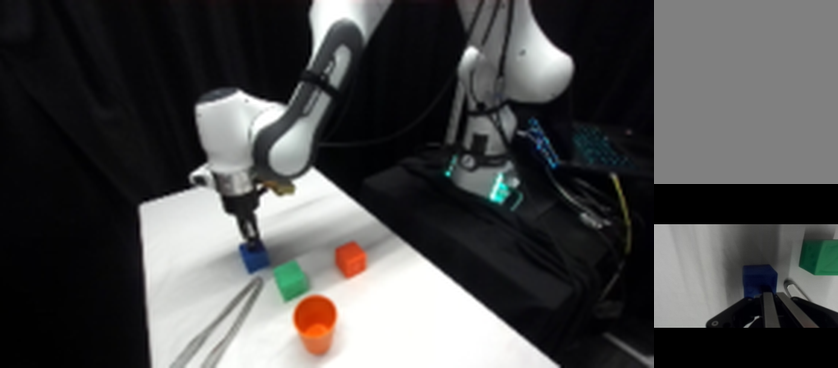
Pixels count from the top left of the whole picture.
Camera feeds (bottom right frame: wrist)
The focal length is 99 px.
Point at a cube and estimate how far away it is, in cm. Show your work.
Location: (759, 279)
Endpoints: (743, 281), (776, 281)
Span in pixels = 776 - 743 = 33 px
Actual span ≈ 5.4 cm
Distance from the camera = focal length · actual span / span in pixels = 99 · 5.4 / 33 = 16.2 cm
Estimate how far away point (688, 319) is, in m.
0.25
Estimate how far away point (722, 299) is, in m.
0.23
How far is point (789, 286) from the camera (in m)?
0.21
